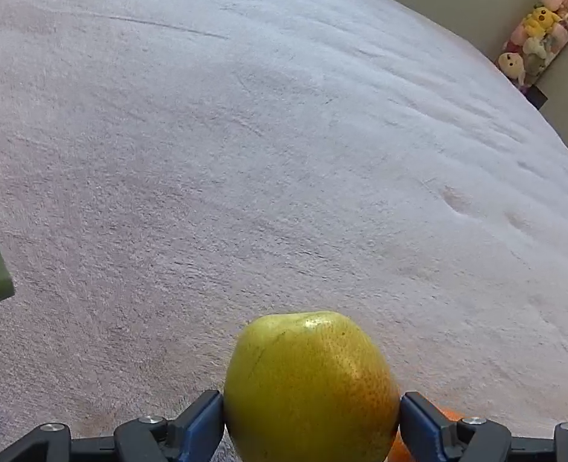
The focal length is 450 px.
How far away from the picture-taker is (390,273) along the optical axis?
31.8 centimetres

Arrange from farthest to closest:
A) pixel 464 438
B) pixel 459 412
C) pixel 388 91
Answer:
pixel 388 91 > pixel 459 412 > pixel 464 438

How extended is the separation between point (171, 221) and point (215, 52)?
0.28 m

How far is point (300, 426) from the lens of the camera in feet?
0.39

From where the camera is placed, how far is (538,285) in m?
0.40

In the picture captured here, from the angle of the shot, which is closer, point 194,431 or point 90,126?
point 194,431

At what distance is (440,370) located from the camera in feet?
0.88

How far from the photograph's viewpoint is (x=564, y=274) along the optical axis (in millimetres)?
451

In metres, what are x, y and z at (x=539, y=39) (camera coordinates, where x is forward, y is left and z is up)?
(1.891, -1.264, 1.029)

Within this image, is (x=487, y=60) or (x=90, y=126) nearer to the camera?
(x=90, y=126)

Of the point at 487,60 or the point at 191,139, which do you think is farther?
the point at 487,60

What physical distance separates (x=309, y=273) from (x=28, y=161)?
0.655ft

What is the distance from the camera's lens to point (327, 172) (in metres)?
0.38

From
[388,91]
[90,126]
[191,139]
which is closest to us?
[90,126]

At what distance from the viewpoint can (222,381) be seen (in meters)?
0.21

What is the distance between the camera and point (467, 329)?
30.5cm

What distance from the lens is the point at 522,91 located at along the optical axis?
2.10 meters

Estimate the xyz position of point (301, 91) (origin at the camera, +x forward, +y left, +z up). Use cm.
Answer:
(47.5, -1.8, 15.2)

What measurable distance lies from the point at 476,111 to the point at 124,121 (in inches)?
25.36

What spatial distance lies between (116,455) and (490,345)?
29.4 centimetres

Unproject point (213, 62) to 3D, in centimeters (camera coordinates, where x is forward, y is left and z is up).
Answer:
(44.8, 7.5, 17.8)

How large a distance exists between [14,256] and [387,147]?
0.37 m
